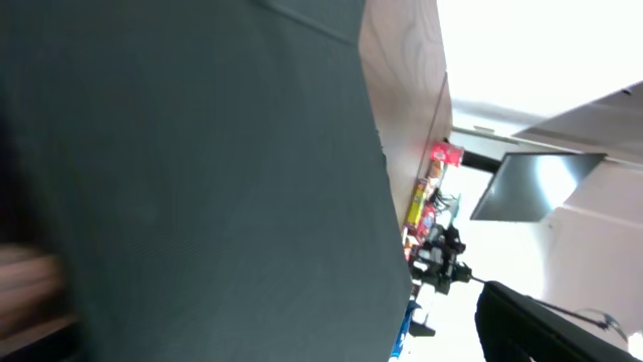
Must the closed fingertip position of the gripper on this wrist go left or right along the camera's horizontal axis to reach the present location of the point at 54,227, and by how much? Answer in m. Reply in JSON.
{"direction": "left", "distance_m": 0.064}

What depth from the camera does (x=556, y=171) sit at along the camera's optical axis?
142.1 centimetres

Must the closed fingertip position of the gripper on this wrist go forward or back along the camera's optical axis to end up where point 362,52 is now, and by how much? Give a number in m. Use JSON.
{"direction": "forward", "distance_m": 0.144}

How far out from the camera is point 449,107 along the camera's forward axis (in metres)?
1.402

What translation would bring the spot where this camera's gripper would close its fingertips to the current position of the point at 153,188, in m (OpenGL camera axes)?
(-0.051, 0.031, -0.003)

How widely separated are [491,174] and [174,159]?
1720 millimetres

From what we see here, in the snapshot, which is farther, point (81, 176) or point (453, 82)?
point (453, 82)

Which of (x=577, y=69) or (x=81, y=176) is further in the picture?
(x=577, y=69)

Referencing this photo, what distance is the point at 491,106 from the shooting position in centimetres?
132.1

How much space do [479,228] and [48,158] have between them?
2.715 m

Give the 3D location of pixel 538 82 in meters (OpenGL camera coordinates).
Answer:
(0.549, 0.252, -0.829)

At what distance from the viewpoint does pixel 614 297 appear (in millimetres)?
2186

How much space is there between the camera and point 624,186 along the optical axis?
85.36 inches

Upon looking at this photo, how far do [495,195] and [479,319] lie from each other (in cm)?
168.3

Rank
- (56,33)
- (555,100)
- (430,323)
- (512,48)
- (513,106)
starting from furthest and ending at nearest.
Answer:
(430,323), (513,106), (555,100), (512,48), (56,33)

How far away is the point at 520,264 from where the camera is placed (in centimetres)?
237.1

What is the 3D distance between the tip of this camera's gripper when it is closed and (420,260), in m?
1.607

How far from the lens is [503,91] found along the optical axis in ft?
3.312

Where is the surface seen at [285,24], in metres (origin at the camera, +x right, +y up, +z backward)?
(-0.016, 0.067, -0.140)

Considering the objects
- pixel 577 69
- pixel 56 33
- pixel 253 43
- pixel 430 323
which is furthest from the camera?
pixel 430 323

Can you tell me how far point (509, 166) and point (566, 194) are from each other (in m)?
0.435

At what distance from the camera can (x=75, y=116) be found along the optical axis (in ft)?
0.246

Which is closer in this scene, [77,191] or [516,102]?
[77,191]

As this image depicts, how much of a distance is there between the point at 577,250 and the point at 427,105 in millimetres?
2306

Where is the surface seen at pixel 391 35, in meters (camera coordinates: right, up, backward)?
(0.062, 0.134, -0.300)

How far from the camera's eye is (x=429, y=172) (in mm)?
1256

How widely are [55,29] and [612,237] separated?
296.0 cm
